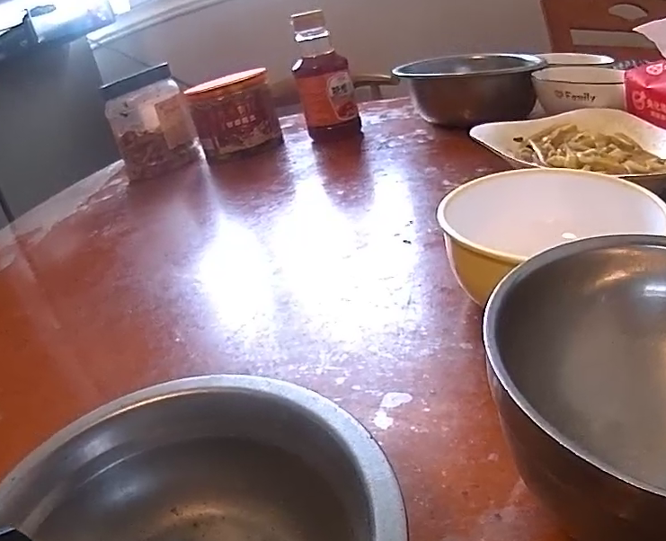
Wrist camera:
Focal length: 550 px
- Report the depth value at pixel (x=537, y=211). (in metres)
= 0.283
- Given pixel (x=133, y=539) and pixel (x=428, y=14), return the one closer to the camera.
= pixel (x=133, y=539)
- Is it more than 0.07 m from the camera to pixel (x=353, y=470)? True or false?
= True
